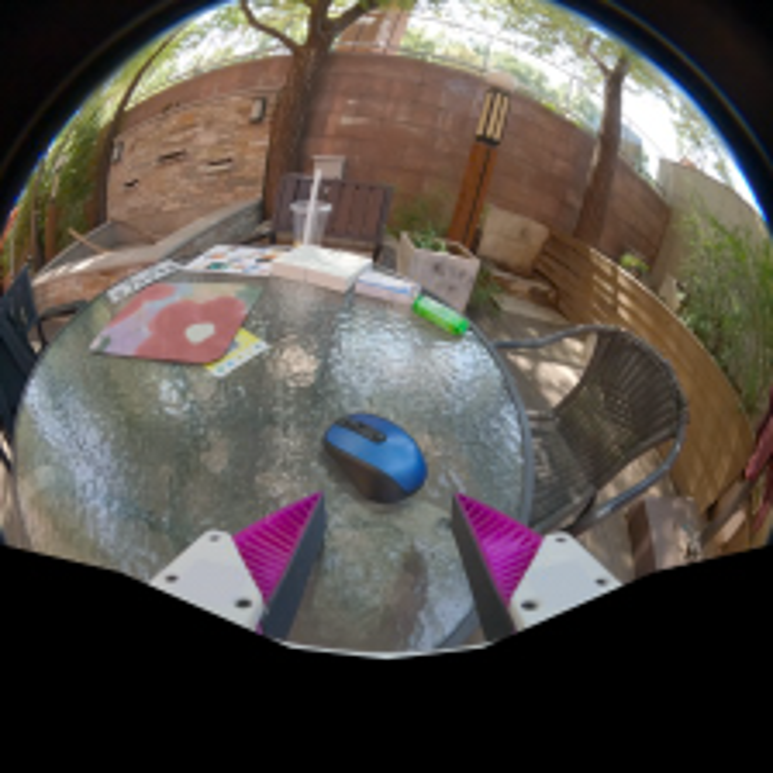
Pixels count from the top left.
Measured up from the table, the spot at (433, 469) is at 0 mm.
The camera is 219 mm above the table.
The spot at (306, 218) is 87 mm above the table.
